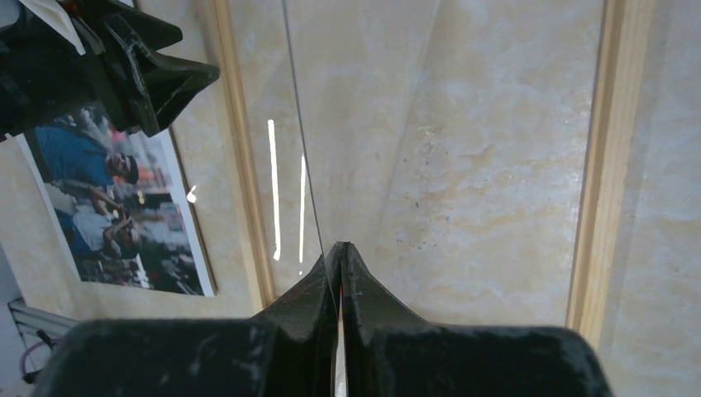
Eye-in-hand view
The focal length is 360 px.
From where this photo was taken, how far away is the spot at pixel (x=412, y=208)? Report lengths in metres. around 0.322 metres
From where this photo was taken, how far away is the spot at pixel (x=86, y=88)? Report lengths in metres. around 0.237 metres
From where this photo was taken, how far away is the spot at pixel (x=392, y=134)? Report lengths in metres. around 0.307 metres
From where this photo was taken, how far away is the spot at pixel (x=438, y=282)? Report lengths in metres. around 0.335 metres
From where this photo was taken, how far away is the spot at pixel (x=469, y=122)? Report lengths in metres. around 0.281 metres
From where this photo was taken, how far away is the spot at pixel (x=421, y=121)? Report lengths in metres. around 0.295 metres
